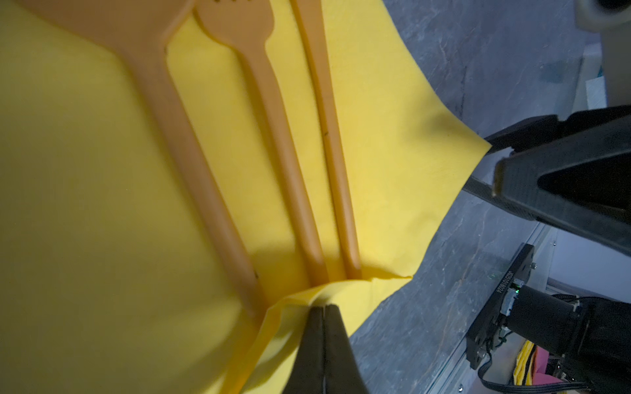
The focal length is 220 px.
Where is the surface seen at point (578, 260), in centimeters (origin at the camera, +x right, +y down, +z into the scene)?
(57.2, 13.7, 48.9)

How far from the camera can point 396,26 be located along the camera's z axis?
0.10m

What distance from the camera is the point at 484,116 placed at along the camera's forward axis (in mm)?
176

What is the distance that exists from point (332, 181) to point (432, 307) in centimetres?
16.4

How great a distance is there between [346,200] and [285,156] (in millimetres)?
35

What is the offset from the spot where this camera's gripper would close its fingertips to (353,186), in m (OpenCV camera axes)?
(0.017, -0.054, 0.012)

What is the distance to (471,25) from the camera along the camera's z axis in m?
0.14

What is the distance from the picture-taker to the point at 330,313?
85mm

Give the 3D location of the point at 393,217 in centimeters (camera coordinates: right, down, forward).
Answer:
(4.2, 1.2, 12.6)

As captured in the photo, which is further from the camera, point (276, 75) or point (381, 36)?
point (381, 36)

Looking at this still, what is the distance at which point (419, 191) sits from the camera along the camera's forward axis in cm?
13.4

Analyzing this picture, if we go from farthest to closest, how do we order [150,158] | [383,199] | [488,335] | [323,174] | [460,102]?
1. [488,335]
2. [460,102]
3. [383,199]
4. [323,174]
5. [150,158]

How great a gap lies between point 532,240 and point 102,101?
1.683 feet

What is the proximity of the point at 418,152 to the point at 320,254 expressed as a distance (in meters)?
0.08

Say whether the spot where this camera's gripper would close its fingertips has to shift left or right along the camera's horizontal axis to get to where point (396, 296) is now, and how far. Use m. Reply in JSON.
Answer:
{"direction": "right", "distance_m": 0.054}

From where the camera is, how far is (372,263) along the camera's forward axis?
0.403 feet

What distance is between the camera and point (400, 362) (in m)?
0.18

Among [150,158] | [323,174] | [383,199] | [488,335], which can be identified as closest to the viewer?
[150,158]

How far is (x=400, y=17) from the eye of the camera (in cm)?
10.5

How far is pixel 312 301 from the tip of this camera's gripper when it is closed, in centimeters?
1.5

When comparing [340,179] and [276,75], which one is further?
[340,179]

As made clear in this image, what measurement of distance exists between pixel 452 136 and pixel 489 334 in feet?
0.93

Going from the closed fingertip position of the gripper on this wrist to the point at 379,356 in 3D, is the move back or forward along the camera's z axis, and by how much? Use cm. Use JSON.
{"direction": "forward", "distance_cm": 6.3}

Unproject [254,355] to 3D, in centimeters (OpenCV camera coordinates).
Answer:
(-2.4, 5.6, 8.2)

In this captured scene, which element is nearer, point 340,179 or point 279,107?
point 279,107

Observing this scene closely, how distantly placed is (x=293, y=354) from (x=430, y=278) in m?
0.13

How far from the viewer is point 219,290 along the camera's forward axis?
7.8cm
